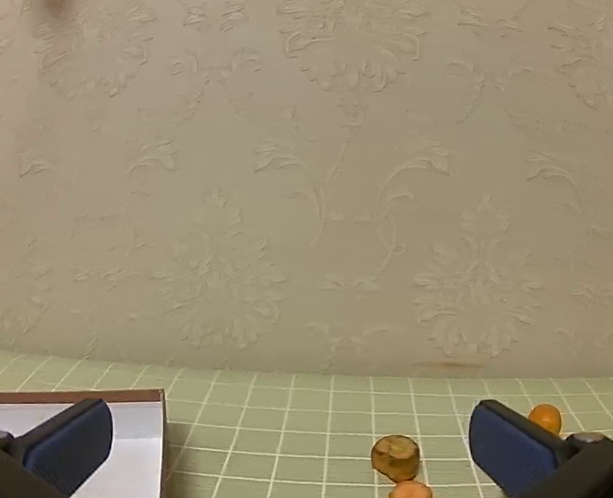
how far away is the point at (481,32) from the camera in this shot Approximately 50.0 centimeters.
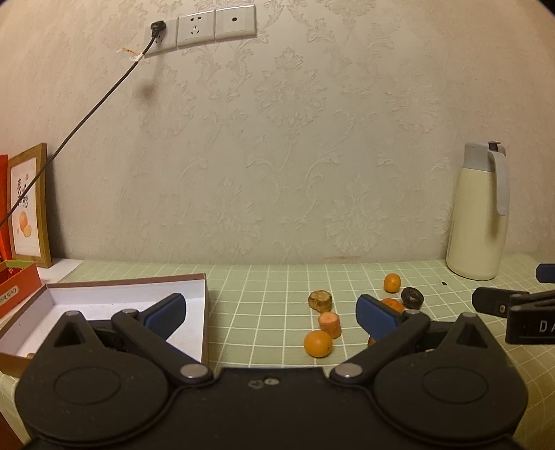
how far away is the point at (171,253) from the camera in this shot Approximately 58.7 centimeters.
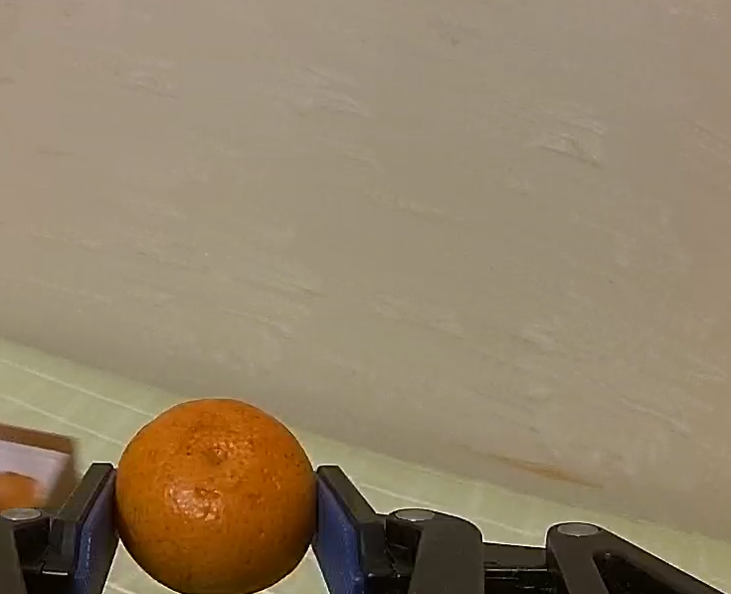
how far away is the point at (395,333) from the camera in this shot Approximately 48.2 centimeters.
